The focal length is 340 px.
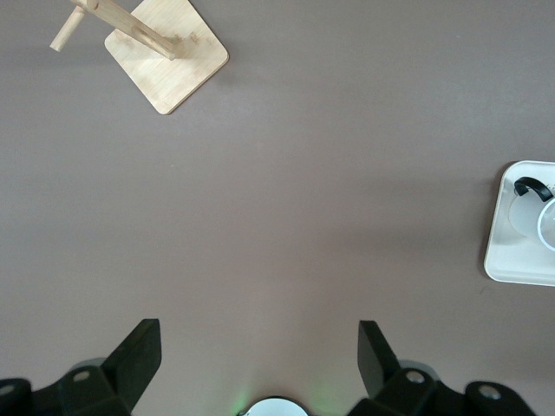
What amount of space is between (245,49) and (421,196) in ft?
1.31

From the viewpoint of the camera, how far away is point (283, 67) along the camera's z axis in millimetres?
573

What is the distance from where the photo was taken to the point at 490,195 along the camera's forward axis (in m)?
0.59

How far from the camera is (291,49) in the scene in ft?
1.86

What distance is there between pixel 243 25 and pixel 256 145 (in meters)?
0.20

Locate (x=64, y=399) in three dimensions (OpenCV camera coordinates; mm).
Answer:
(-62, 54, 95)

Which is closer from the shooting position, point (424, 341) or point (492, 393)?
point (492, 393)

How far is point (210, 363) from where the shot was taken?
0.70 metres

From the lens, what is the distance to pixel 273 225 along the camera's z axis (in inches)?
24.88

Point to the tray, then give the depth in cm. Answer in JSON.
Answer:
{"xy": [503, 261], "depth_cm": 60.5}

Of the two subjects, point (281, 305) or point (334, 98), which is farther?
point (281, 305)

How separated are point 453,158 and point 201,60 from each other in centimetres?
46.8

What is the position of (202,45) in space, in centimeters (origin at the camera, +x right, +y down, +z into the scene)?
(-13.3, -28.4, 57.1)

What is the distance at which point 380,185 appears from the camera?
60.1 centimetres

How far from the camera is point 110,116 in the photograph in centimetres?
61.4

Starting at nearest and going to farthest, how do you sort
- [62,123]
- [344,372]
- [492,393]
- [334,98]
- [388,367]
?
[492,393]
[388,367]
[334,98]
[62,123]
[344,372]

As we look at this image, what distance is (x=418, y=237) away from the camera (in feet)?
2.02

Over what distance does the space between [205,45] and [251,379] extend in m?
0.66
